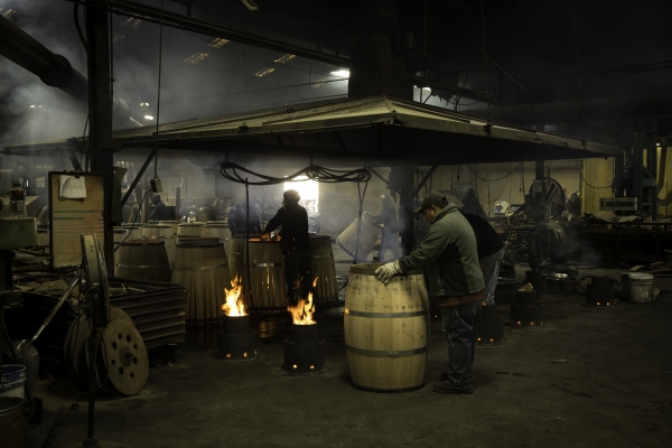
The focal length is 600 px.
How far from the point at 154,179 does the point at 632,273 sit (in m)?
9.28

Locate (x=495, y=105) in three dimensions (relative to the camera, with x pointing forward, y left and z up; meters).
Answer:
(22.28, -5.93, 4.39)

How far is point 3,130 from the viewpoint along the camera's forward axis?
53.6 ft

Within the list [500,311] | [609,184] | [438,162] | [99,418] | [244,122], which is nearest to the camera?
[99,418]

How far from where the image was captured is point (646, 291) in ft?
37.8

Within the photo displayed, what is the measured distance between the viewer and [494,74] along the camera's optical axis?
22.5 meters

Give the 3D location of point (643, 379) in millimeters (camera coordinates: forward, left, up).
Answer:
(6527, -3344, -1687)

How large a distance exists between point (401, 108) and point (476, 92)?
13.0 meters

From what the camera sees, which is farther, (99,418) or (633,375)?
(633,375)

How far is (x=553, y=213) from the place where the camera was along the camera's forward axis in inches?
697

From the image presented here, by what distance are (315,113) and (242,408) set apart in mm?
3943

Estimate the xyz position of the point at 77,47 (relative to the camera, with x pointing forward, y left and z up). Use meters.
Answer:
(19.55, 8.41, 5.75)

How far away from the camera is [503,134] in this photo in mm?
7926

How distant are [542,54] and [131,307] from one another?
17161mm

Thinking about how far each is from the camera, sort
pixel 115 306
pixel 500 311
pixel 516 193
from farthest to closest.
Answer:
1. pixel 516 193
2. pixel 500 311
3. pixel 115 306

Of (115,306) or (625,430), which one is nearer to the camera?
(625,430)

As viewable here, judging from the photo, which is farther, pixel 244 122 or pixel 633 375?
pixel 244 122

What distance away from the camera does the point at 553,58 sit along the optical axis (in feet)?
64.7

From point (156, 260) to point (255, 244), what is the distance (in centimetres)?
169

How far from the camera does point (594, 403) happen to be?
18.7 feet

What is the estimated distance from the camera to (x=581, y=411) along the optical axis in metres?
5.49

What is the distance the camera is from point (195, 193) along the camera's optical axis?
29.3 meters

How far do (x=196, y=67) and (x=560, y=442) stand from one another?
2269 centimetres
